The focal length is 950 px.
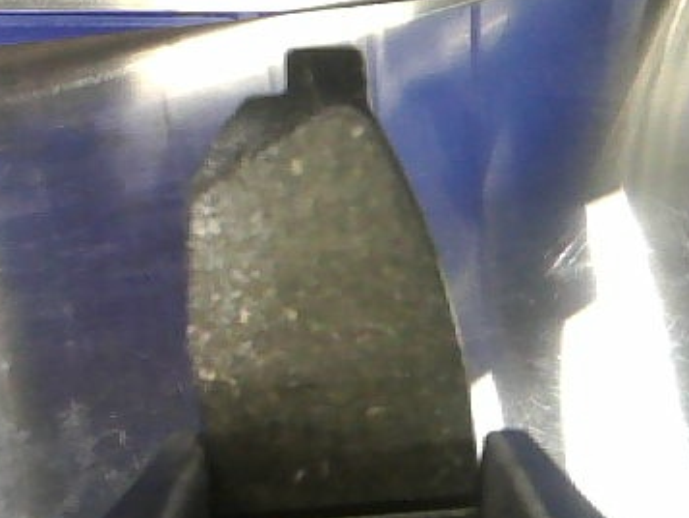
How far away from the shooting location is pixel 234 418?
112 millimetres

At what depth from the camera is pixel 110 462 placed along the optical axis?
1.427ft

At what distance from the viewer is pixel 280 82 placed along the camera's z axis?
606mm

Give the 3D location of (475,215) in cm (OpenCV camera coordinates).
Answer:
(7.6, -2.5, 55.4)

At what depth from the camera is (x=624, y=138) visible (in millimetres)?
610

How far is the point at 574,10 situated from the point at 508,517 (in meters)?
0.644

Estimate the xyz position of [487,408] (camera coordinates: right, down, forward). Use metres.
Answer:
(0.071, 0.074, 0.472)

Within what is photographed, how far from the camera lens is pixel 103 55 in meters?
0.602

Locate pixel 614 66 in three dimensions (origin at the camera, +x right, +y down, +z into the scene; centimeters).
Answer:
(18.5, -13.2, 65.5)

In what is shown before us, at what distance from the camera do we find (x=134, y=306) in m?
0.489

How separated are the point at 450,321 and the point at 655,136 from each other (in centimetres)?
54.2

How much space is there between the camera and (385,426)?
0.366 feet

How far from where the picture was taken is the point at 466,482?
4.49 inches

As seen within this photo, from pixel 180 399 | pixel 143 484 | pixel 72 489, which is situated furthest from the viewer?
pixel 180 399

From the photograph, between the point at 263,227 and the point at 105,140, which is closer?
the point at 263,227

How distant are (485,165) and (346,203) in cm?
47.7

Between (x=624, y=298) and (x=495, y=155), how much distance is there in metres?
0.122

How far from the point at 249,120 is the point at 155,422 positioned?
0.350 meters

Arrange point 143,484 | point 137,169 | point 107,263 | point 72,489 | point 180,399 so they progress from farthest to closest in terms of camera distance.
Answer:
point 137,169 → point 107,263 → point 180,399 → point 72,489 → point 143,484

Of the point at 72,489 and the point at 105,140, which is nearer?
the point at 72,489

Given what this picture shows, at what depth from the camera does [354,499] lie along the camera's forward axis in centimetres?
11.2
